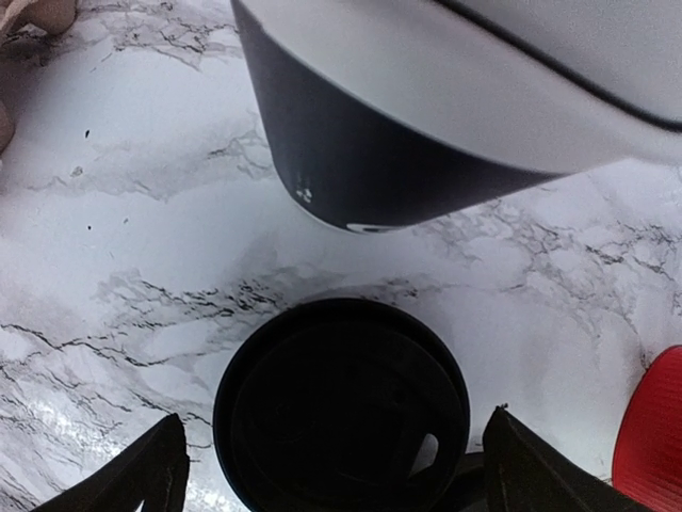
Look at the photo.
- What's the distance between the gripper's fingertips and the black lid located at (341, 411)?
- 1.1 cm
